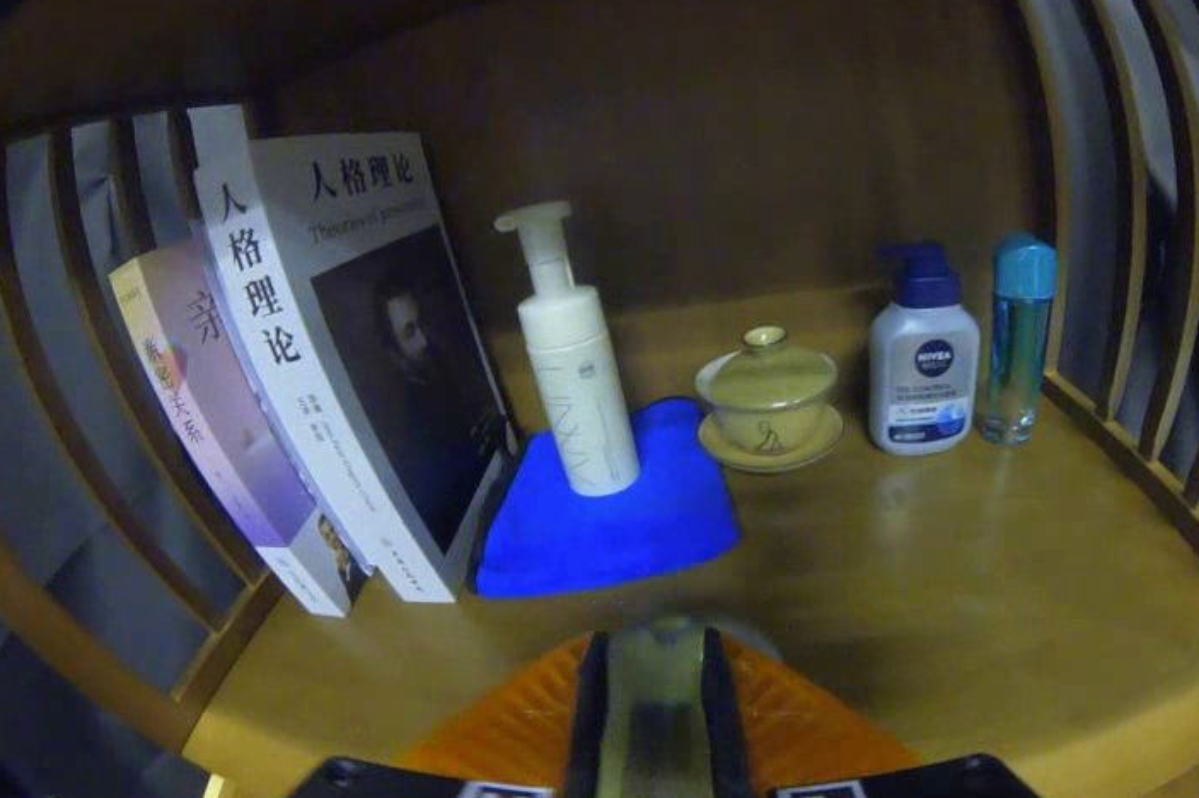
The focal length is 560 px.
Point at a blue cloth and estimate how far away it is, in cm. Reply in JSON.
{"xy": [570, 541], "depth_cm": 26.5}
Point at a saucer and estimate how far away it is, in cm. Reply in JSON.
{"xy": [744, 461], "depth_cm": 31.2}
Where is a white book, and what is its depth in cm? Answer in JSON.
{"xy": [343, 294], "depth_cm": 20.5}
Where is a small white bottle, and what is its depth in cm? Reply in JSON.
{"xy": [926, 341], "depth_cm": 26.8}
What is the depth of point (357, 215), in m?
0.214
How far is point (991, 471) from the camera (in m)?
0.285
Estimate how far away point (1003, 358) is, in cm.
27.8
